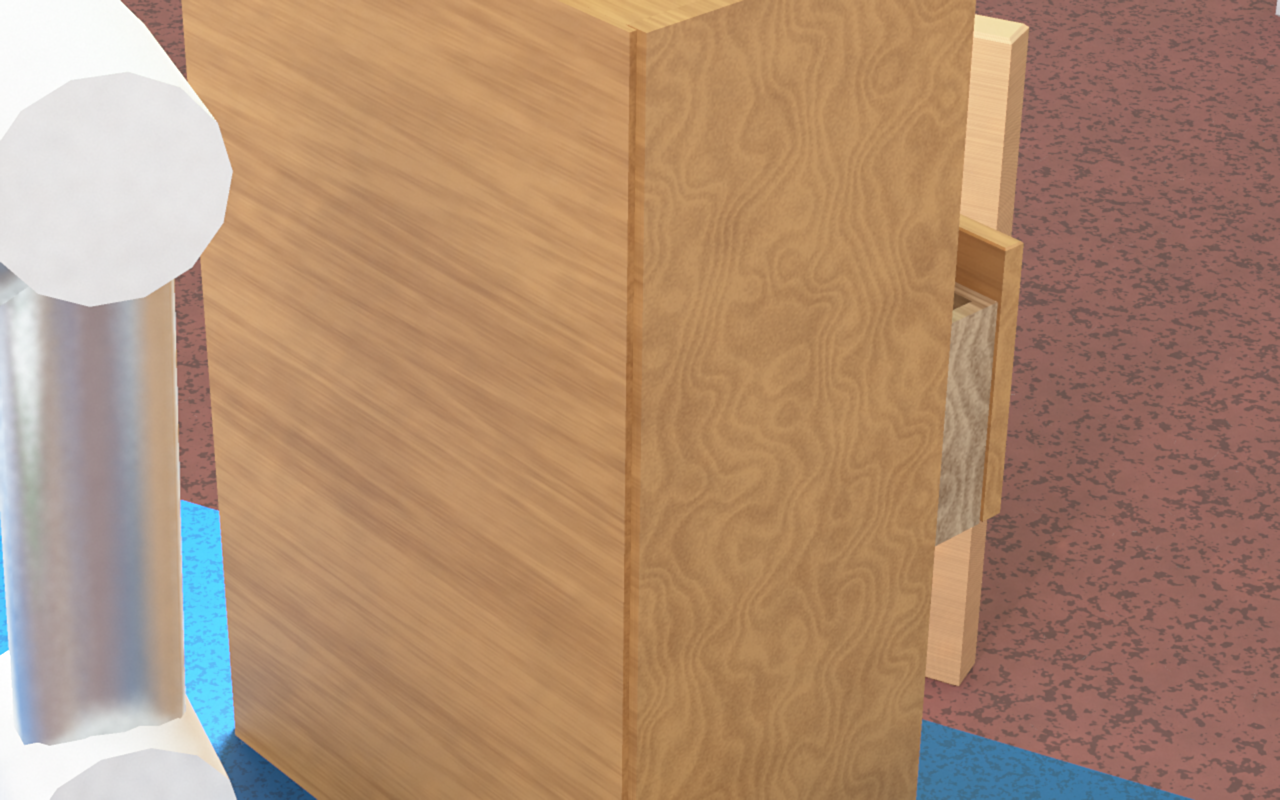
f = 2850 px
Along the camera's viewing axis, point (347, 29) is 4 feet out.
Along the camera's viewing axis, point (567, 120) is 4 feet out.
Along the camera's viewing axis, point (753, 684) is 4 feet out.
Along the camera's viewing axis, point (277, 449) is 4 feet out.
Along the camera's viewing axis, point (929, 712) is 9 feet out.
Along the camera's viewing axis, point (825, 764) is 4 feet out.
